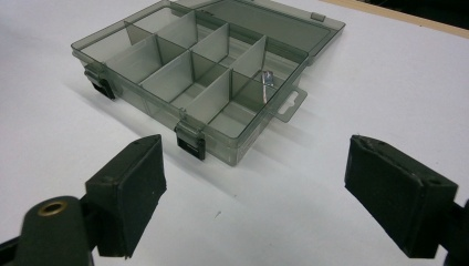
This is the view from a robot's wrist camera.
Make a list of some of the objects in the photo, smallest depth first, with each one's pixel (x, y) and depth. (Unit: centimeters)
1. gray plastic compartment box: [215, 73], 23.1 cm
2. small silver metal object: [267, 75], 26.6 cm

